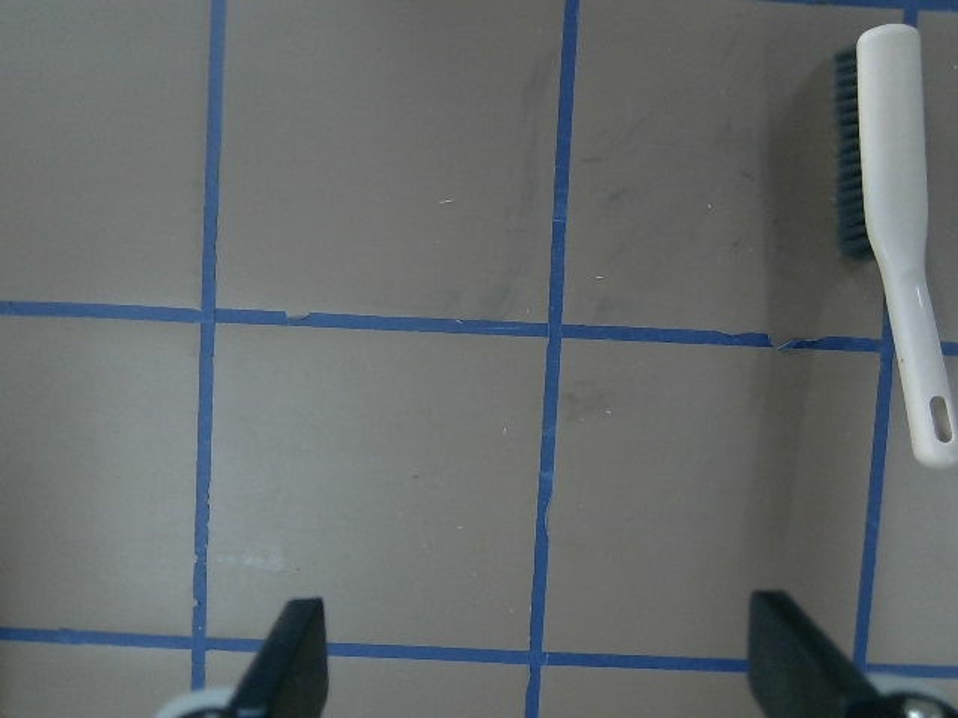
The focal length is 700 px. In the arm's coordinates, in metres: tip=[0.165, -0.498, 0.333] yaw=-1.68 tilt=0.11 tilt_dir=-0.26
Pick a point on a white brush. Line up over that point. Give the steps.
White brush: pixel (901, 226)
Going straight down, the gripper lands at: (496, 444)
Gap right in the image ≈ 0.257 m
Gap up in the image ≈ 0.137 m
Image right, in the arm's axes = (cos(yaw), sin(yaw)) = (cos(-1.68), sin(-1.68)) = (-0.109, -0.994)
Image up, in the arm's axes = (-sin(yaw), cos(yaw)) = (0.994, -0.109)
Move = gap right × image right + gap up × image up = 0.257 × (-0.109, -0.994) + 0.137 × (0.994, -0.109) = (0.108, -0.270) m
Target = tip + move = (0.165, -0.498) + (0.108, -0.270) = (0.273, -0.768) m
Distance to move = √(0.108² + (-0.270)²) = 0.291 m
Already lined up (within 0.02 m)? 0.291 ≥ 0.02, so no
